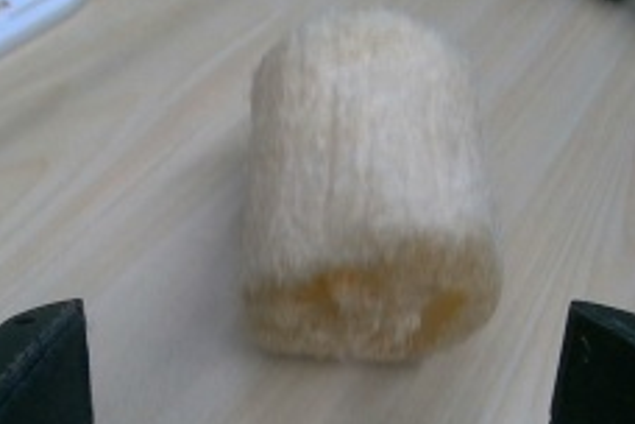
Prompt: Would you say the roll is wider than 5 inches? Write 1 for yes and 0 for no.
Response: 0

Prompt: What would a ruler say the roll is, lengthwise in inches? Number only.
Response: 3

